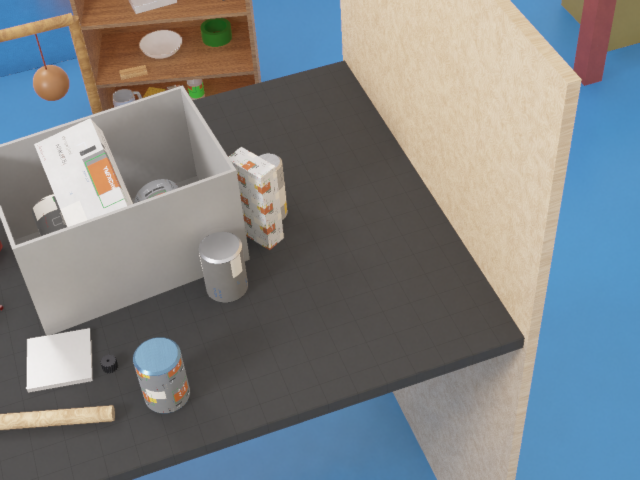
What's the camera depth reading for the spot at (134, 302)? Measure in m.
Maybe 1.81 metres.
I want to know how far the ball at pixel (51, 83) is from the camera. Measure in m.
It's 1.89 metres away.
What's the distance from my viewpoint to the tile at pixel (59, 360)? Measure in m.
1.72 metres or so.
